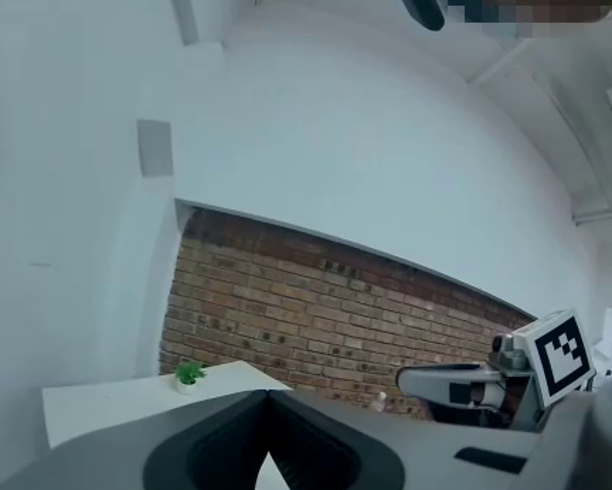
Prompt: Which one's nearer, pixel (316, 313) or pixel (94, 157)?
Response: pixel (94, 157)

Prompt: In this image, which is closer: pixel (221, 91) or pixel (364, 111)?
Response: pixel (221, 91)

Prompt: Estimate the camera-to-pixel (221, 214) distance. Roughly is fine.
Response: about 101 centimeters

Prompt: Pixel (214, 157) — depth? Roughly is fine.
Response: about 87 centimeters

